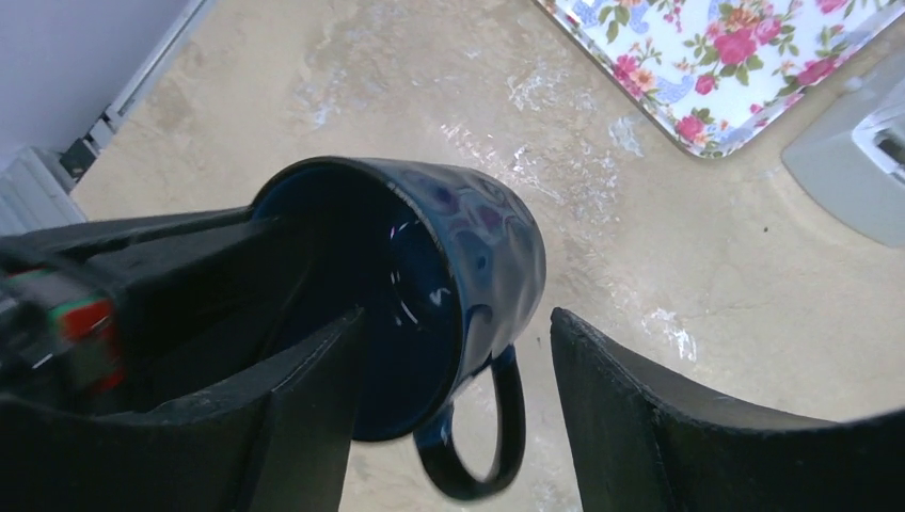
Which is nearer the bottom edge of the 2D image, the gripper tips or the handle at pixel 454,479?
the handle at pixel 454,479
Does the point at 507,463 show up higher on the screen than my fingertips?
no
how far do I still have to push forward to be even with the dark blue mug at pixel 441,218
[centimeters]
1.1 cm
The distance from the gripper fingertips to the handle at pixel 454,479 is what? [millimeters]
41 mm
